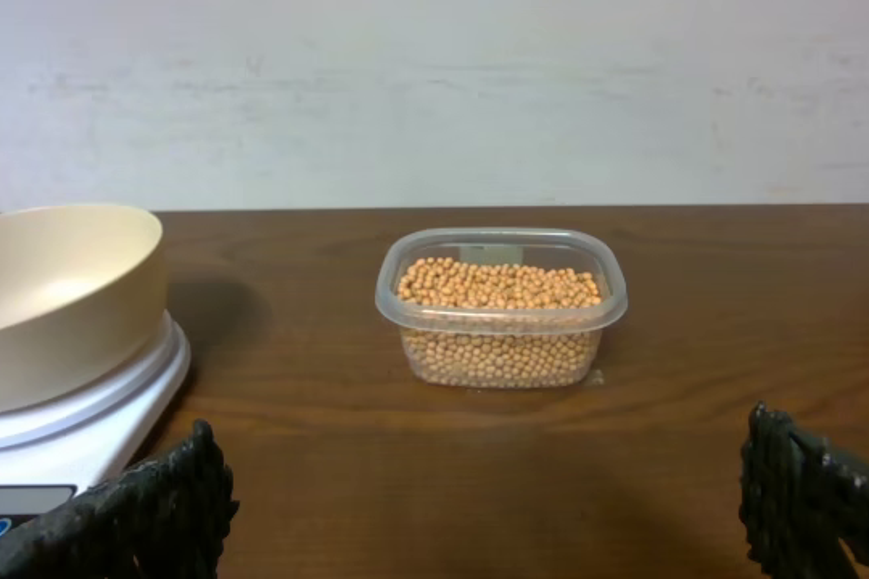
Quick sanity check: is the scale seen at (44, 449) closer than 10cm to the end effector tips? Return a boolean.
False

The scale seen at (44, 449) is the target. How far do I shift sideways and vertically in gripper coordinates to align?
23.4cm to the left, 12.5cm down

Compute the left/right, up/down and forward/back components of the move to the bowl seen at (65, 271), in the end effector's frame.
29.1cm to the left, 7.0cm down, 26.3cm forward

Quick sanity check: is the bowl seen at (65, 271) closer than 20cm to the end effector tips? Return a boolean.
False

